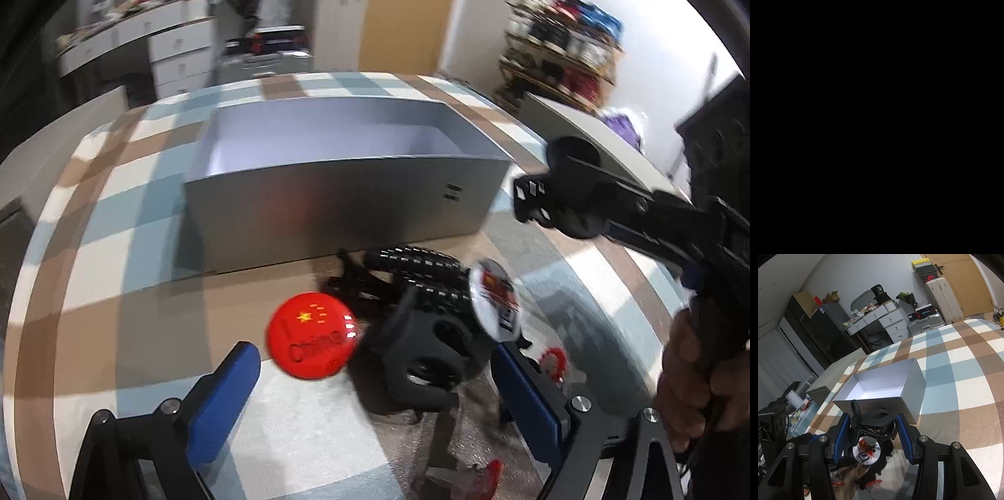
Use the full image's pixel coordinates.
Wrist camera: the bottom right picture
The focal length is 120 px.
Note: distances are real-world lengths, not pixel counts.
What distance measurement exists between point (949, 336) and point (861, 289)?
210.4 centimetres

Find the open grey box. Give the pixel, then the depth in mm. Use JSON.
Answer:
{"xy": [914, 397], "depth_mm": 165}

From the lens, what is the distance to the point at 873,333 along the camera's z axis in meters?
2.192

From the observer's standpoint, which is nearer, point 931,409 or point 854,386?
point 931,409

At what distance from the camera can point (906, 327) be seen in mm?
1573

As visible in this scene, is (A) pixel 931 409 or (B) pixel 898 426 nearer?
(B) pixel 898 426

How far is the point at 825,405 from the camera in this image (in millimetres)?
423

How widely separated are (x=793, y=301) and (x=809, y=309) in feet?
1.837

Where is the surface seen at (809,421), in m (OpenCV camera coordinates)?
(-0.576, 0.354, 0.771)

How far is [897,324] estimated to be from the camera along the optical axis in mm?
1574

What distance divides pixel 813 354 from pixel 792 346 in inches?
35.49

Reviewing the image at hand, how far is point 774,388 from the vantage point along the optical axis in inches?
84.85

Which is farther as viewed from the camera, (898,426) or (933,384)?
(933,384)

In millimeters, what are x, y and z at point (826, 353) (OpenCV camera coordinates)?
(-1239, -558, 2454)

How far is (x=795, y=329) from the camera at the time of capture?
2.208 meters

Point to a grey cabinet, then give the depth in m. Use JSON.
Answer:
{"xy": [832, 378], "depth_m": 0.542}

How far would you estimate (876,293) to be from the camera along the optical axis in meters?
1.383

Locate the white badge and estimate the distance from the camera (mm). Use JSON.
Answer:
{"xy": [867, 451], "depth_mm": 134}

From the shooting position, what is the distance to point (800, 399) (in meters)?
1.077

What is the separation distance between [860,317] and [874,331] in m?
0.542
